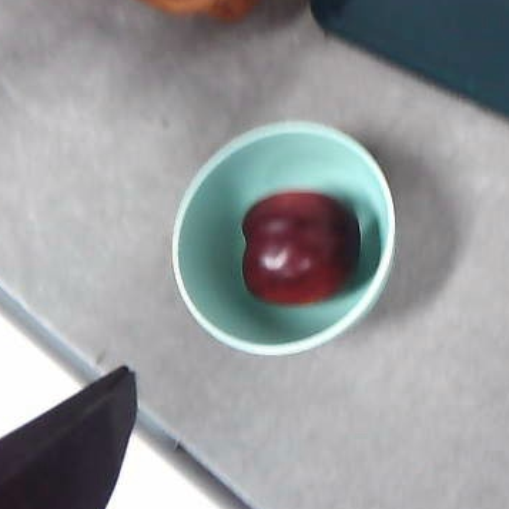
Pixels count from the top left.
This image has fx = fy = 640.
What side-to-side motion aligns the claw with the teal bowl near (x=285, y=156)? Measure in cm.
2.7 cm to the left.
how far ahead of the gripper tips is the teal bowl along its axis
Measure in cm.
24.1 cm in the pointing direction.
